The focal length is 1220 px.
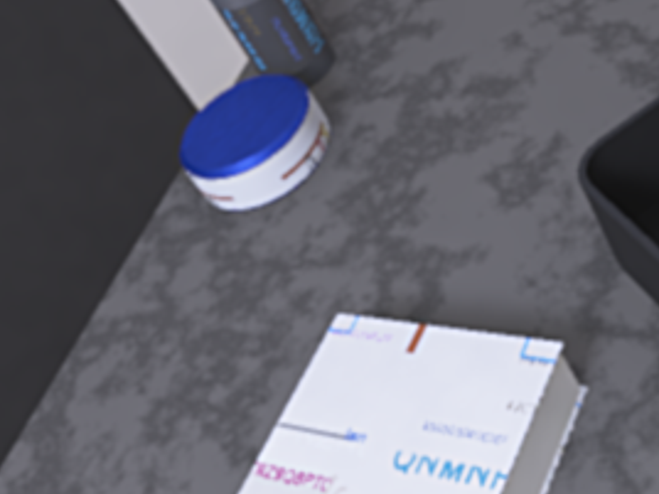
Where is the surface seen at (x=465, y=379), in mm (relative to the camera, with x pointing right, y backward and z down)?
(57, -513, 56)

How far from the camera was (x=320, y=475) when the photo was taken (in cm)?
51.7

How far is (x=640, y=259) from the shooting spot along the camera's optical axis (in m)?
0.51

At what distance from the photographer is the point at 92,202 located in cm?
100.2

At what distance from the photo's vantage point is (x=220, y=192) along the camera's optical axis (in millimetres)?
707

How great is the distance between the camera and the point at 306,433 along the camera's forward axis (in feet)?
1.76

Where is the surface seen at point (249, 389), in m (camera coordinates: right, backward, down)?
(-0.039, -0.620, 0.071)

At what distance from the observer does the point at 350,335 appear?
22.14 inches

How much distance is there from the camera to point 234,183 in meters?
0.69

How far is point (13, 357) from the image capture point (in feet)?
3.09

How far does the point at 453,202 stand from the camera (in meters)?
0.64

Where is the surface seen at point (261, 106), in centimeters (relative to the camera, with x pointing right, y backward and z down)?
(-3.9, -71.6, -8.2)
